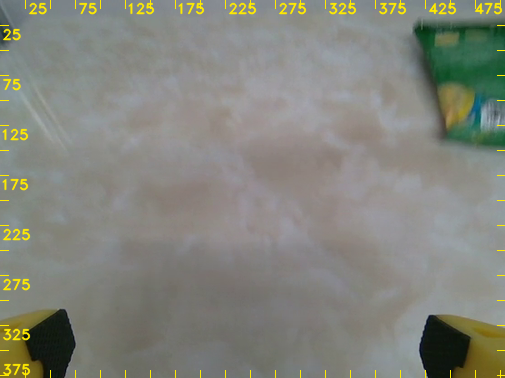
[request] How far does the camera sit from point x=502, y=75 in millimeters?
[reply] about 274 millimetres
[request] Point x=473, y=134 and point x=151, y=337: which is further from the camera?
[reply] point x=473, y=134
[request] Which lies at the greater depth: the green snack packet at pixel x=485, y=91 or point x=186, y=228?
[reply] the green snack packet at pixel x=485, y=91
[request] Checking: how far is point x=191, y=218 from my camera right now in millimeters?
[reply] about 229 millimetres
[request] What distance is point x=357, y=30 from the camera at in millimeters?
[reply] about 376 millimetres
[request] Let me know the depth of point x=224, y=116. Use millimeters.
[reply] about 293 millimetres
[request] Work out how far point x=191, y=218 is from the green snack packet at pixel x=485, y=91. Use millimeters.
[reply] about 232 millimetres
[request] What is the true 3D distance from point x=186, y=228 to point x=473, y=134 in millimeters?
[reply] about 208 millimetres
